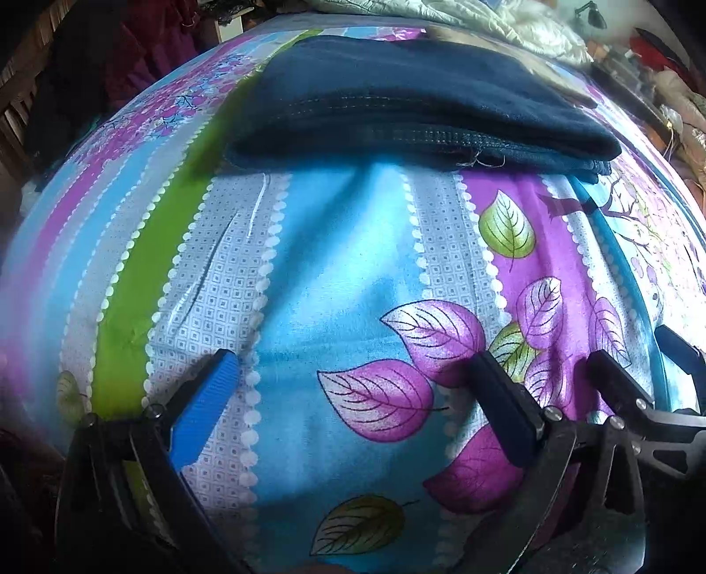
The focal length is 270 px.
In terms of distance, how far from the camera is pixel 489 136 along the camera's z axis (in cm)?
14.1

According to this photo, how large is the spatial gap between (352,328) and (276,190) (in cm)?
9.7

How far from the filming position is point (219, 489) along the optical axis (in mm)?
77

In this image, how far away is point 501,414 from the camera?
0.242 ft

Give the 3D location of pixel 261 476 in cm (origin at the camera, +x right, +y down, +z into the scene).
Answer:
(-3.4, 7.5, 8.2)

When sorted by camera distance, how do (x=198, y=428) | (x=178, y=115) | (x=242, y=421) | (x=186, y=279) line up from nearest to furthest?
(x=198, y=428), (x=242, y=421), (x=186, y=279), (x=178, y=115)

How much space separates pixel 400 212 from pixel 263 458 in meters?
0.135

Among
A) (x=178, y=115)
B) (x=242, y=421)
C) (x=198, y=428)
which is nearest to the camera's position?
(x=198, y=428)

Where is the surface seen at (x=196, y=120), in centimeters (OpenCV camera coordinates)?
(-16.1, -17.1, 21.8)

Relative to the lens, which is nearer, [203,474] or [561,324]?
[203,474]

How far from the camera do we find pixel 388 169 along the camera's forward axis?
0.526 feet

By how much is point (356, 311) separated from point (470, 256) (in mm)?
65

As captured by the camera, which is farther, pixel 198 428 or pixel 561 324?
pixel 561 324

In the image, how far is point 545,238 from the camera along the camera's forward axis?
0.135 m

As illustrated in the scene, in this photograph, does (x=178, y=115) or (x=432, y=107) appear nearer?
(x=432, y=107)

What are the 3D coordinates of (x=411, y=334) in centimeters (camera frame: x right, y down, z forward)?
(2.6, 2.2, 11.0)

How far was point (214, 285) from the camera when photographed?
12.3 cm

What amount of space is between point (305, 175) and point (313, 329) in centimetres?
10.0

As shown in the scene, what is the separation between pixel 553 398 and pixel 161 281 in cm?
20.6

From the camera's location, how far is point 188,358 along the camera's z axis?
0.104 meters

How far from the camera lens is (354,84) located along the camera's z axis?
0.143 metres

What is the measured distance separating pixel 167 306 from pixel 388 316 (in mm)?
109

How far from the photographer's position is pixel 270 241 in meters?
0.135
